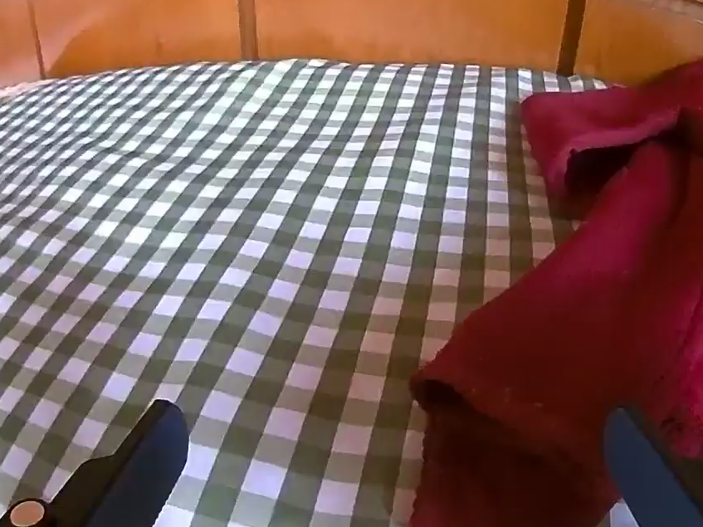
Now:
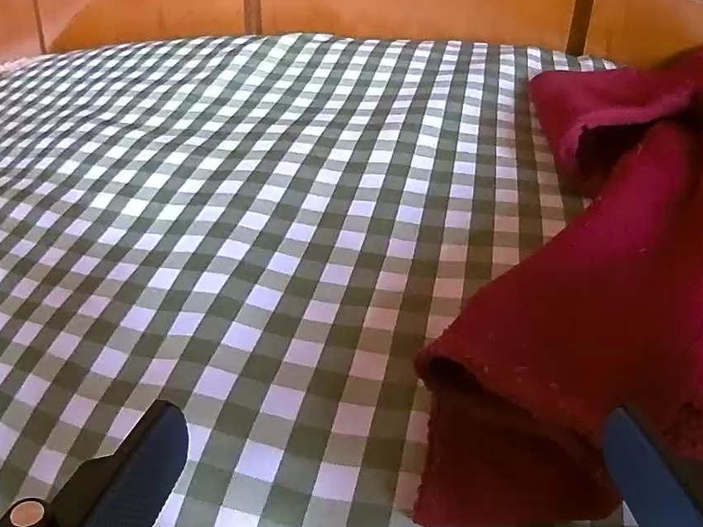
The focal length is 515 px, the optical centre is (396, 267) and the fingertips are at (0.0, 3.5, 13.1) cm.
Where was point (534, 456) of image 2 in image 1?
[522, 473]
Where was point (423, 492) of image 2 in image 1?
[419, 506]
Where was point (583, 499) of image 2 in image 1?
[571, 510]
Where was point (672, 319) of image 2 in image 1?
[652, 342]
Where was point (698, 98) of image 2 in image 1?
[684, 117]
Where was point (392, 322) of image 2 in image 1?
[388, 345]
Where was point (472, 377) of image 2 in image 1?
[463, 398]
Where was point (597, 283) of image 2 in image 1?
[579, 310]
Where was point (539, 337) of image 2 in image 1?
[524, 363]
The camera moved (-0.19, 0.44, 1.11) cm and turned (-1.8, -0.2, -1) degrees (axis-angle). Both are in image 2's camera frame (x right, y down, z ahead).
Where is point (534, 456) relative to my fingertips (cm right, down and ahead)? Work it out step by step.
Match in image 1: (522, 473)
Lens distortion: too large to triangulate
Estimated depth ~ 15.5 cm
Right of the camera ~ 4.5 cm
Down from the camera ~ 6.2 cm
Offset = (right, down, depth) - fingertips = (4.5, 6.2, 15.5) - (0.0, 3.5, 13.1) = (4.5, 2.7, 2.4) cm
Between the fingers? no
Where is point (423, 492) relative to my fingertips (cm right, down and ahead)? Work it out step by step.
Match in image 1: (419, 506)
Lens distortion: too large to triangulate
Estimated depth ~ 15.3 cm
Right of the camera ~ 0.9 cm
Down from the camera ~ 7.2 cm
Offset = (right, down, depth) - fingertips = (0.9, 7.2, 15.3) - (0.0, 3.5, 13.1) = (0.9, 3.7, 2.2) cm
Between the fingers? no
